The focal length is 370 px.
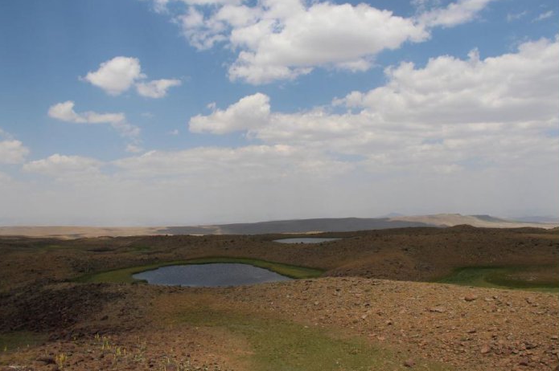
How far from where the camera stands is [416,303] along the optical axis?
2723 cm

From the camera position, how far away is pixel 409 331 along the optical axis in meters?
23.7

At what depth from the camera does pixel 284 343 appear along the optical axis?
2419 cm

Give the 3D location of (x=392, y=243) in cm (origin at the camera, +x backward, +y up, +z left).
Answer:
(-5446, -866, -1664)

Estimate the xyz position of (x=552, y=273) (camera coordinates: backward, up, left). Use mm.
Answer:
(-38448, -9220, -28539)

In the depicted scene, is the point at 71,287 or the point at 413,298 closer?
the point at 413,298

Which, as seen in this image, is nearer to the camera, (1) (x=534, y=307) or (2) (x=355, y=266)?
(1) (x=534, y=307)

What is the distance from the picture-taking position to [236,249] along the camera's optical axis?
207ft

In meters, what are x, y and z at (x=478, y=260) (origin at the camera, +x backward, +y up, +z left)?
(-45.36, -9.29, -24.56)

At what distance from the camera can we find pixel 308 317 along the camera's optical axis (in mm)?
28434

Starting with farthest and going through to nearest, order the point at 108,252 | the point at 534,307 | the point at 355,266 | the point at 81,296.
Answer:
the point at 108,252 > the point at 355,266 > the point at 81,296 > the point at 534,307

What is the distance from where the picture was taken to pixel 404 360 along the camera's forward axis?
20474 mm

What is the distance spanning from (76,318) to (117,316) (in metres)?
3.73

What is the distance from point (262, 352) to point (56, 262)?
45219 millimetres

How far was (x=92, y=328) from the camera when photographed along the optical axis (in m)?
27.3

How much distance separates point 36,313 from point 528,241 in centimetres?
5704

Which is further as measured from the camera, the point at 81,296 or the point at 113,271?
the point at 113,271

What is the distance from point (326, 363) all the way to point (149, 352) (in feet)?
33.7

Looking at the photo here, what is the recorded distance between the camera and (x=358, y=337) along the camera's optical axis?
950 inches

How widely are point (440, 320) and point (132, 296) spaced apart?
27.1 metres

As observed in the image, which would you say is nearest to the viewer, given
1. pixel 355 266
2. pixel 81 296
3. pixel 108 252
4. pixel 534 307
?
pixel 534 307

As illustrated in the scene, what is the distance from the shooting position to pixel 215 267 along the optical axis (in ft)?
177

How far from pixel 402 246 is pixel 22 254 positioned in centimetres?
5831
